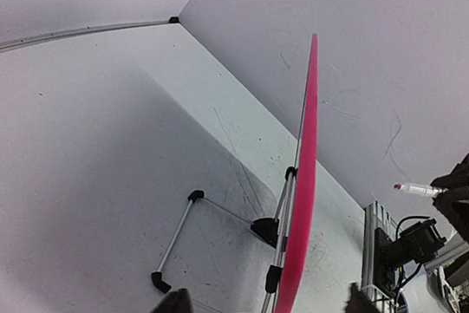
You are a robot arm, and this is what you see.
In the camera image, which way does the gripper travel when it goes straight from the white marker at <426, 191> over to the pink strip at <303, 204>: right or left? Left
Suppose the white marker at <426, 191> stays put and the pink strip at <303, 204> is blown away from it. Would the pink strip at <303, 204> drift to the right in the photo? No
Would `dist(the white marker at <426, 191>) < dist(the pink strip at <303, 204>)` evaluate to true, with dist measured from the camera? No
